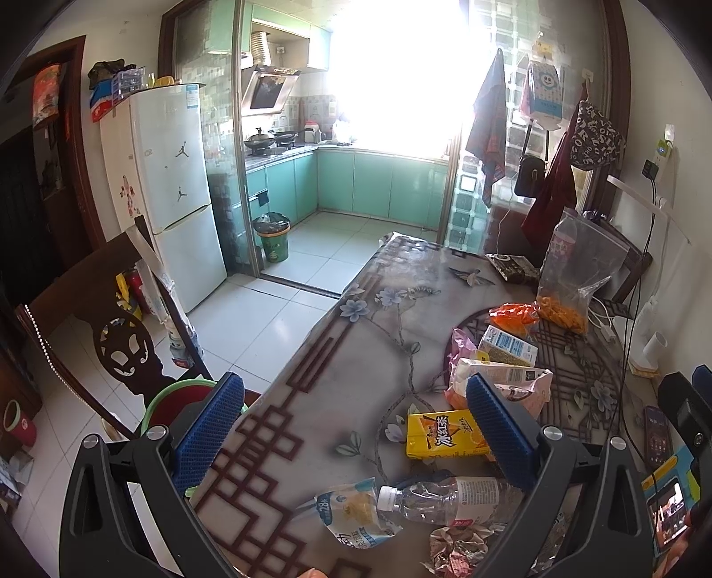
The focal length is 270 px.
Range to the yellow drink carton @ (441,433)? About 31.1 cm.
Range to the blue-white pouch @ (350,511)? About 25.7 cm.
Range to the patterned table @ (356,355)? About 47.8 cm.
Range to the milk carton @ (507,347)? About 47.1 cm.
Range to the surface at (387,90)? About 241.1 cm.
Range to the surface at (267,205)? About 221.5 cm.
